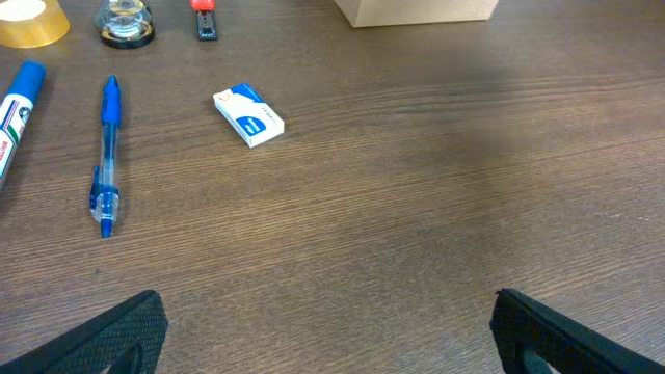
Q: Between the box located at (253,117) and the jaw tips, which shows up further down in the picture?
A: the jaw tips
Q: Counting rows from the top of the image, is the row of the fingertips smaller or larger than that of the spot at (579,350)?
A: smaller
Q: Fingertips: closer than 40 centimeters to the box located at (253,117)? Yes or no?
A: yes
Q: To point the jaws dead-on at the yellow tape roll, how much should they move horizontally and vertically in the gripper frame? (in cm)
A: left: 24.5 centimeters / up: 7.6 centimeters
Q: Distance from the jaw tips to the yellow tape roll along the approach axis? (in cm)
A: 23.7 centimeters
